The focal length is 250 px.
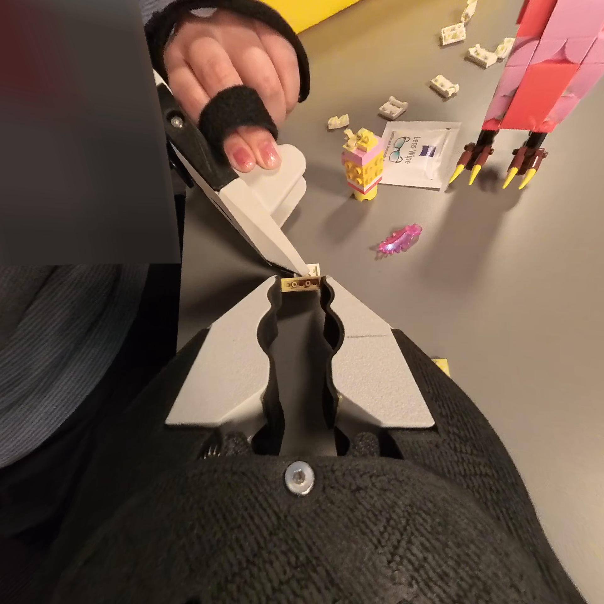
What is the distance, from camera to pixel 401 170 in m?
0.18

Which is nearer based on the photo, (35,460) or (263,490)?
(263,490)

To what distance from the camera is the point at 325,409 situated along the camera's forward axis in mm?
130

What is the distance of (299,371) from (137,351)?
0.19 metres

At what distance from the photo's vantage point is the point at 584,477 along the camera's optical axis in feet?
0.33

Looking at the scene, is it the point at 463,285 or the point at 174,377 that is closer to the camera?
the point at 174,377

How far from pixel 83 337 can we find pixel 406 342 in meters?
0.27

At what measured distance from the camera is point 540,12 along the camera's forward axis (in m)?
0.09

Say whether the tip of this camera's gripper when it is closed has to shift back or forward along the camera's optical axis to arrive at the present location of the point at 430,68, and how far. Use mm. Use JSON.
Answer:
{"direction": "forward", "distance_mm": 50}

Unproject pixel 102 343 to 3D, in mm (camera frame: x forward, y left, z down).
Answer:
(232, 182, 38)

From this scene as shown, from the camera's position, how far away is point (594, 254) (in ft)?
0.42

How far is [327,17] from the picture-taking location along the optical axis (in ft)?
0.88

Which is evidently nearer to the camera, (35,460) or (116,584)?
(116,584)

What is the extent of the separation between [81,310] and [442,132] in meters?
0.32

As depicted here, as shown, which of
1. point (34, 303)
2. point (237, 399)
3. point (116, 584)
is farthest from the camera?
point (34, 303)

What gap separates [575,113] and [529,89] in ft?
0.30

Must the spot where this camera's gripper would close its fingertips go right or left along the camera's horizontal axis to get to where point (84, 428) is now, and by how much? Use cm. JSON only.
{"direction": "left", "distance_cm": 20.0}

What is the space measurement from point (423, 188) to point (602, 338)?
11.9cm

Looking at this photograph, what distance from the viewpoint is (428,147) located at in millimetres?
176

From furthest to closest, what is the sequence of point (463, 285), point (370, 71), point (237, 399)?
point (370, 71) → point (463, 285) → point (237, 399)

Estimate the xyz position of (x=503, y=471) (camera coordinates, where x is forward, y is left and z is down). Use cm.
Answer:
(5.4, -4.3, 3.6)

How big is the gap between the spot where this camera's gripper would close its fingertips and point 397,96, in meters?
0.18

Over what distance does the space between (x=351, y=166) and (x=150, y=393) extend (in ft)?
0.51

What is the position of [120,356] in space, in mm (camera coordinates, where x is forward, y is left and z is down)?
(245, 176, 53)

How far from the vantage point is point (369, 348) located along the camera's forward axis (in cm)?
8.6

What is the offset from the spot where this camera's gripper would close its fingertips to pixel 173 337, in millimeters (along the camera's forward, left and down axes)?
(110, 133, 50)

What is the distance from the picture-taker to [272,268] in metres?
0.18
